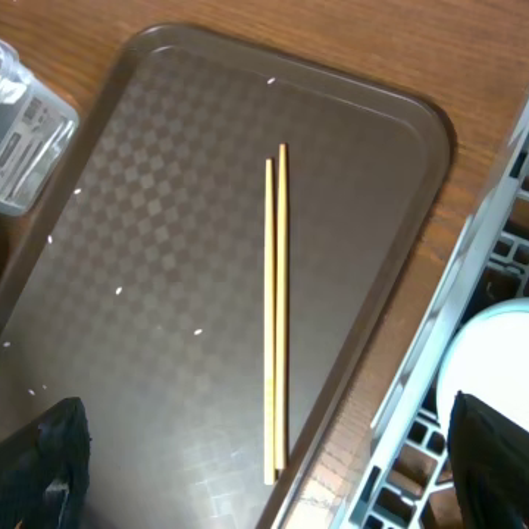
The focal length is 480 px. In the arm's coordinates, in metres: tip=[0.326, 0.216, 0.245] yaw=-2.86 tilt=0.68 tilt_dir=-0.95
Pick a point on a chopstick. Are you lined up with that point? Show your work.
Chopstick: at (269, 162)
Where the gripper would land if lowered vertically: (367, 385)
Gap right in the picture: about -0.070 m
Gap up in the picture: about 0.170 m
Picture right, in the arm's axes = (cos(yaw), sin(yaw)) = (cos(-2.86), sin(-2.86)) = (-0.961, -0.278)
Picture up, in the arm's axes = (-sin(yaw), cos(yaw)) = (0.278, -0.961)
Move = gap right * picture right + gap up * picture up = -0.070 * (-0.961, -0.278) + 0.170 * (0.278, -0.961) = (0.115, -0.144) m
New position = tip + move = (0.326, 0.216) + (0.115, -0.144) = (0.441, 0.072) m
Length of the move = sqrt(0.115^2 + (-0.144)^2) = 0.184 m
Lined up (within 0.02 m)? 0.184 >= 0.02, so no
